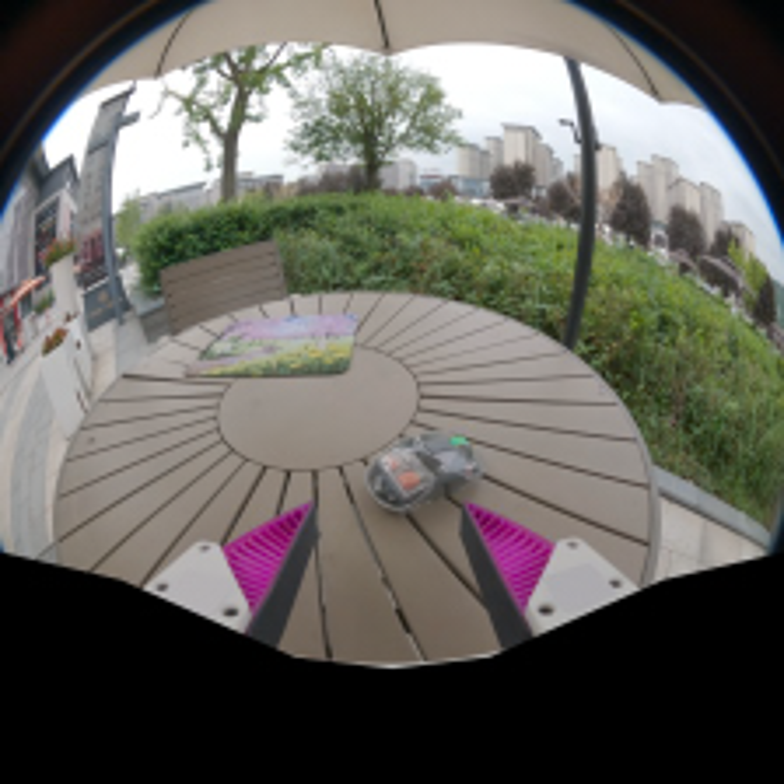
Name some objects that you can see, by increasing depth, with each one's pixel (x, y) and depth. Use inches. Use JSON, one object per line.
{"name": "clear plastic container", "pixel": [418, 470], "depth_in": 9.6}
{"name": "colorful landscape placemat", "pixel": [309, 344], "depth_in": 18.5}
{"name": "black metal pole", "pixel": [586, 243], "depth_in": 26.5}
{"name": "brown wooden chair", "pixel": [239, 278], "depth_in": 39.9}

